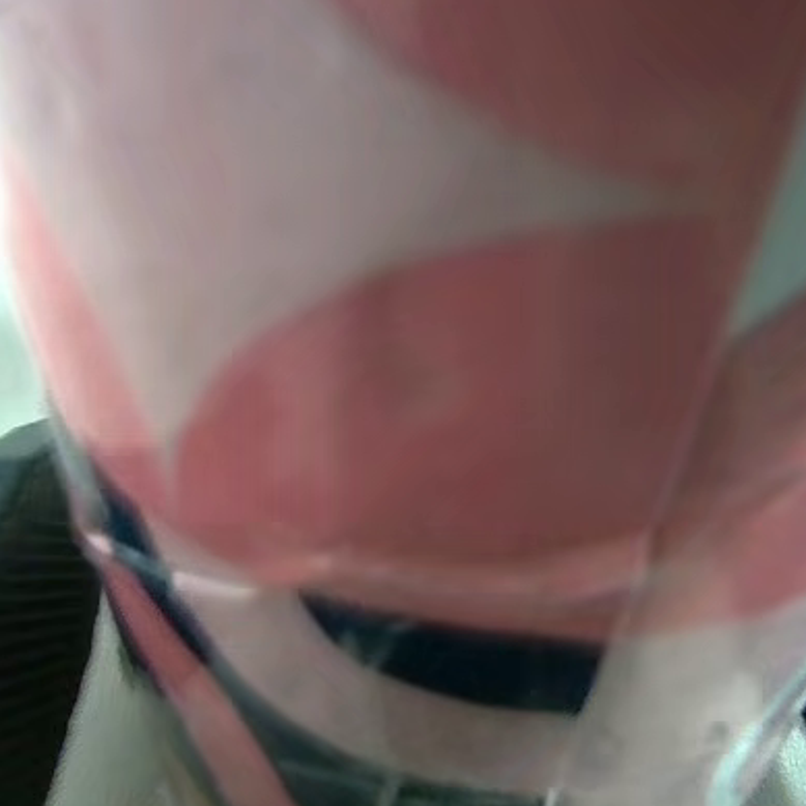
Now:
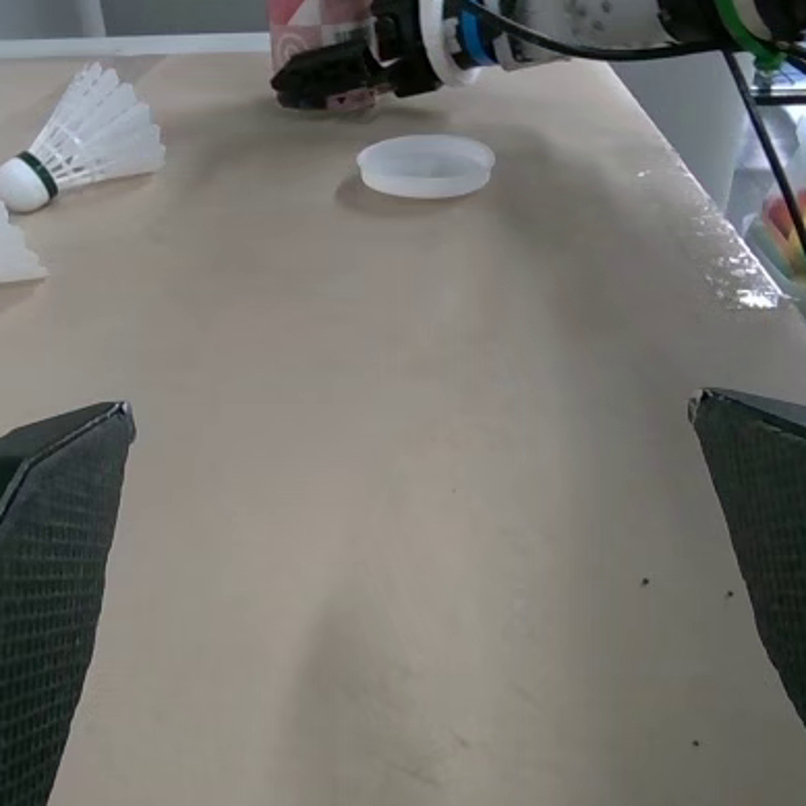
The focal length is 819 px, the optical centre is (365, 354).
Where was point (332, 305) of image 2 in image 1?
hidden
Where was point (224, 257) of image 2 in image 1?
hidden
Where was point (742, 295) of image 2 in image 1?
out of view
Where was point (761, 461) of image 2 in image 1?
on the gripper
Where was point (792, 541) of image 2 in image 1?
on the gripper
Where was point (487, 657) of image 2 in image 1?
out of view
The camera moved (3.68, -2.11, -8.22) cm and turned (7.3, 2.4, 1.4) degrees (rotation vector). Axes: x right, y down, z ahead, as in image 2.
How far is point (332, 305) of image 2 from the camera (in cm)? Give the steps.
Match in image 1: hidden, so can't triangulate
Estimated depth ≈ 30.8 cm
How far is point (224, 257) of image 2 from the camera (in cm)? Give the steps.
Match in image 1: hidden, so can't triangulate
Estimated depth ≈ 34.7 cm
